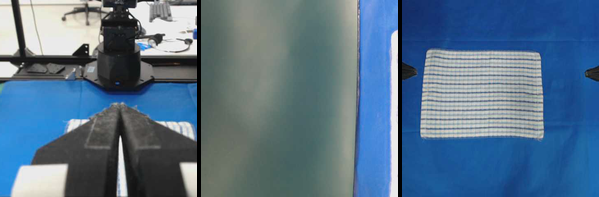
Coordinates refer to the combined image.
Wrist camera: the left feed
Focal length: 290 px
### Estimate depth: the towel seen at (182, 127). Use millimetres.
619 millimetres

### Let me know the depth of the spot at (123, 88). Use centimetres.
76.5 centimetres

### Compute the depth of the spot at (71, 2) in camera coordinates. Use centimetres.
393.1 centimetres

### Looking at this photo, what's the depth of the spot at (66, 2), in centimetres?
393.1 centimetres

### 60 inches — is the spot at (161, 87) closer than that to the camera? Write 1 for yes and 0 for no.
1

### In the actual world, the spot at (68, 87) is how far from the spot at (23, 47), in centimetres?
24.0 centimetres

